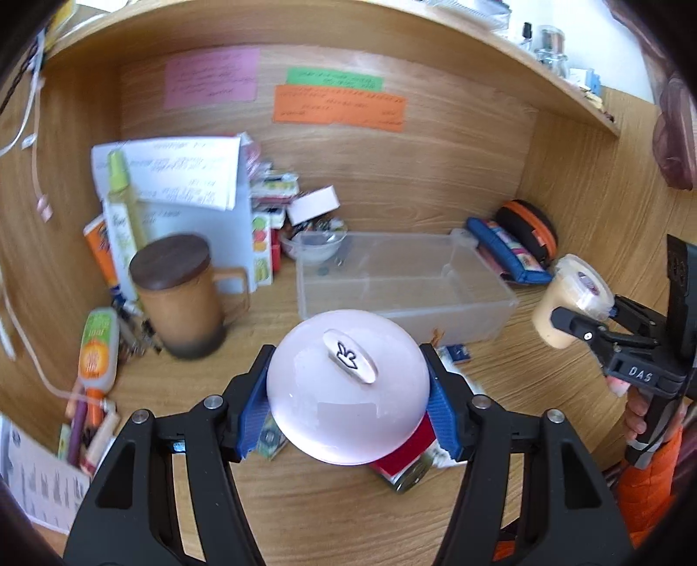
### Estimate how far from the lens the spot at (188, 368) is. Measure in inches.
approximately 9.6 inches

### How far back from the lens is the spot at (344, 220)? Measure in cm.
approximately 46.8 centimetres

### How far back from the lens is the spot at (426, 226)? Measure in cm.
approximately 51.9 centimetres

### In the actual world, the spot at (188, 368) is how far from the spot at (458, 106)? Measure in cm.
approximately 56.2 centimetres

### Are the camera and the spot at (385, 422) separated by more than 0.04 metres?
yes

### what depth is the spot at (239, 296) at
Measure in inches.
approximately 13.6 inches

